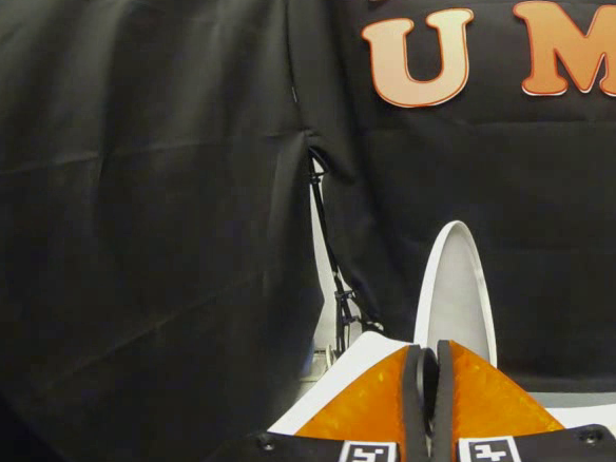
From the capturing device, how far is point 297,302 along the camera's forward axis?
1.208m

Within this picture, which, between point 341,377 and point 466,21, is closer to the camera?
point 341,377

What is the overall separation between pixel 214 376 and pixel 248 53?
108.2 cm

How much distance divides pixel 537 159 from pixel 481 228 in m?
0.310

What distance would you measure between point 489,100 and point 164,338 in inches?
44.84

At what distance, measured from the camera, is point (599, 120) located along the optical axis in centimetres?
65.1

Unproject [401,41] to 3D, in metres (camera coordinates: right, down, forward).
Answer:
(0.251, -0.699, 0.931)

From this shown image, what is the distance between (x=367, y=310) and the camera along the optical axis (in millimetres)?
1501

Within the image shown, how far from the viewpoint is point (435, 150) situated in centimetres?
99.3

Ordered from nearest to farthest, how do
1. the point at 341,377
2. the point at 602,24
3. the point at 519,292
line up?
1. the point at 341,377
2. the point at 602,24
3. the point at 519,292

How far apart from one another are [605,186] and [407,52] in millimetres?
784

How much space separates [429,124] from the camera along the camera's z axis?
973 millimetres

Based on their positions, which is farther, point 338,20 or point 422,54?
point 338,20

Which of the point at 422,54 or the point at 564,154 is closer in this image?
the point at 564,154

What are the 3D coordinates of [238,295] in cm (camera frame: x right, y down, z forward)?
(-20.8, 21.0, 97.6)

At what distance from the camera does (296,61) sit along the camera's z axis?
1.127 metres

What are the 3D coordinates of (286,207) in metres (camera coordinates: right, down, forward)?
(-0.074, -0.087, 1.148)

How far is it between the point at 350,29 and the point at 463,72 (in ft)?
1.540

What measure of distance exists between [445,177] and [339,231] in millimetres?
508

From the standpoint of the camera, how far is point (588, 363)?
2.917 ft

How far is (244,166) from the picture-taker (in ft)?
3.292

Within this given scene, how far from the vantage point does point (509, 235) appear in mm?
930

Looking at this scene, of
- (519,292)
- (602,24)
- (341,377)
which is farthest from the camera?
(519,292)
